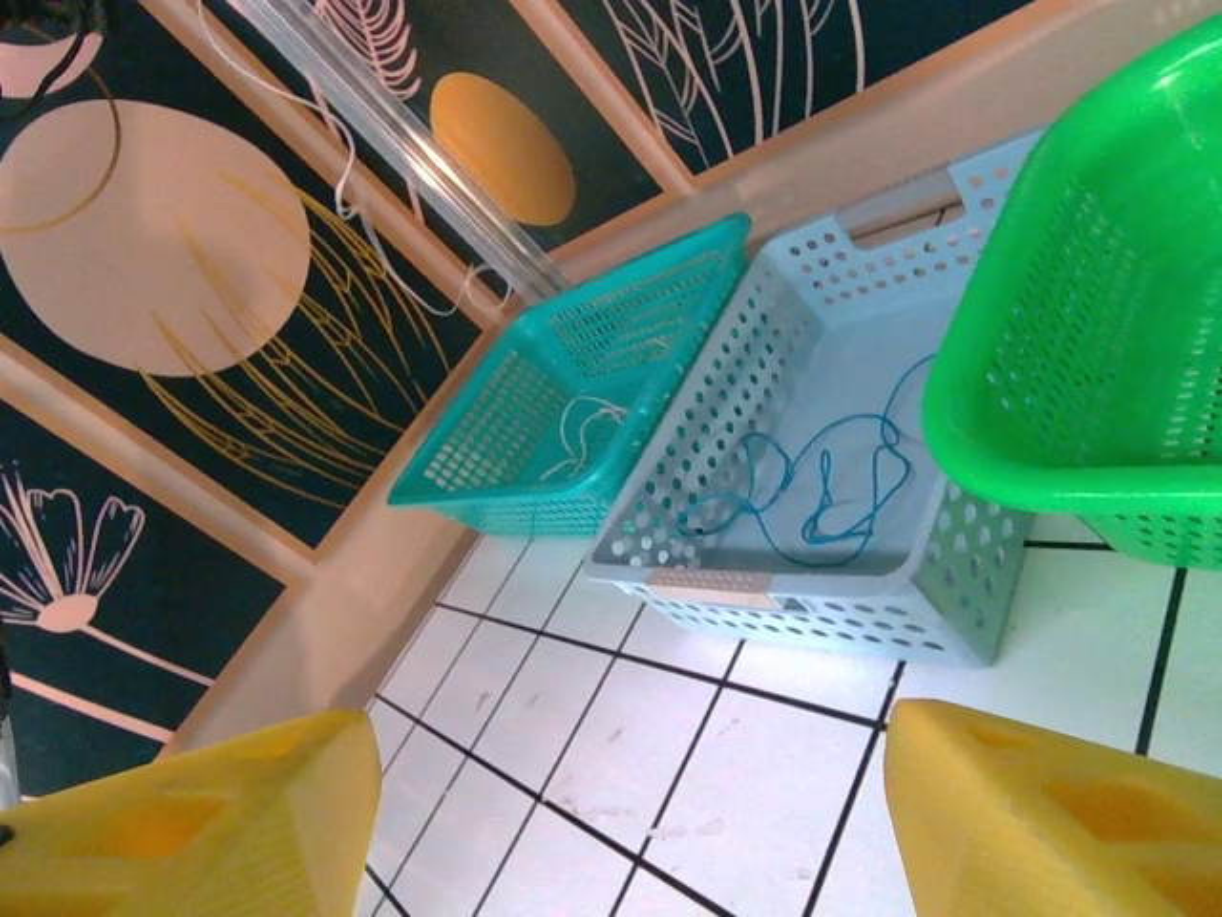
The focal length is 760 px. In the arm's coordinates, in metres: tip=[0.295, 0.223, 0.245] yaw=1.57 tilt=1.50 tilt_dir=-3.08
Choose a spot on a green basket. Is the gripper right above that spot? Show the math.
Green basket: at (1089, 325)
Where the gripper would land: below the image
Error right in the image ≈ 0.134 m
Error up in the image ≈ 0.265 m
Image right, in the arm's axes = (cos(yaw), sin(yaw)) = (cos(1.57), sin(1.57)) = (0.001, 1.000)
Image up, in the arm's axes = (-sin(yaw), cos(yaw)) = (-1.000, 0.001)
Move = error right × image right + error up × image up = 0.134 × (0.001, 1.000) + 0.265 × (-1.000, 0.001) = (-0.265, 0.134) m
Target = tip + move = (0.295, 0.223) + (-0.265, 0.134) = (0.030, 0.357) m
Distance to move = √((-0.265)² + 0.134²) = 0.297 m
Lined up (within 0.02 m)? 0.297 ≥ 0.02, so no
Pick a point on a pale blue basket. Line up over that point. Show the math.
Pale blue basket: at (898, 575)
Where the gripper would land: below the image
Error right in the image ≈ 0.013 m
Error up in the image ≈ 0.151 m
Image right, in the arm's axes = (cos(yaw), sin(yaw)) = (cos(1.57), sin(1.57)) = (0.001, 1.000)
Image up, in the arm's axes = (-sin(yaw), cos(yaw)) = (-1.000, 0.001)
Move = error right × image right + error up × image up = 0.013 × (0.001, 1.000) + 0.151 × (-1.000, 0.001) = (-0.151, 0.013) m
Target = tip + move = (0.295, 0.223) + (-0.151, 0.013) = (0.144, 0.236) m
Distance to move = √((-0.151)² + 0.013²) = 0.152 m
Lined up already (within 0.02 m)? 0.152 ≥ 0.02, so no
